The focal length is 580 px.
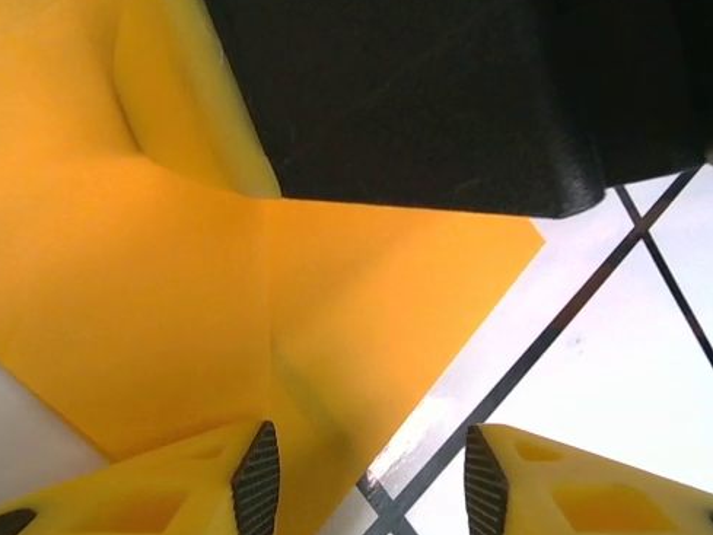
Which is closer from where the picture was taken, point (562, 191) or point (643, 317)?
point (562, 191)

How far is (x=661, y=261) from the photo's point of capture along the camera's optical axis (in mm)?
157

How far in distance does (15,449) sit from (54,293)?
0.023 meters

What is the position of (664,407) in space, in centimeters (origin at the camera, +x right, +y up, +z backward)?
(8.1, -3.7, -15.2)

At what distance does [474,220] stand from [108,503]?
0.089m

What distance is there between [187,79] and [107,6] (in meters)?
0.041

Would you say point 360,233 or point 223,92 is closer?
point 223,92

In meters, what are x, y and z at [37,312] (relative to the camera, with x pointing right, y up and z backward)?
(-0.048, -0.007, -0.088)

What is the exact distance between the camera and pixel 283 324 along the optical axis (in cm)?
10.5

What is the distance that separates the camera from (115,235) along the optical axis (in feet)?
0.306

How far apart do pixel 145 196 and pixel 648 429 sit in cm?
13.3

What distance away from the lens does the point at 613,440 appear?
0.142 m

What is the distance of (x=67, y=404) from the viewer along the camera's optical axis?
8.9 cm

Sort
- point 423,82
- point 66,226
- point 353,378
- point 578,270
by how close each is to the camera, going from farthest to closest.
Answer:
point 578,270
point 353,378
point 66,226
point 423,82

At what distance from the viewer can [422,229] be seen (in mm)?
121

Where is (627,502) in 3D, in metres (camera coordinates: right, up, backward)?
(0.033, -0.028, -0.070)

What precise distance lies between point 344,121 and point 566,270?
9.6cm

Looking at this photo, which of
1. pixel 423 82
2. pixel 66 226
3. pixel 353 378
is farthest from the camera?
pixel 353 378

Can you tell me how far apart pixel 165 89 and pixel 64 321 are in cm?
4.0

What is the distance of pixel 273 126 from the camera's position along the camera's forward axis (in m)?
0.064

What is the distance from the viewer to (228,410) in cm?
10.0

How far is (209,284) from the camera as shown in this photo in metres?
0.100
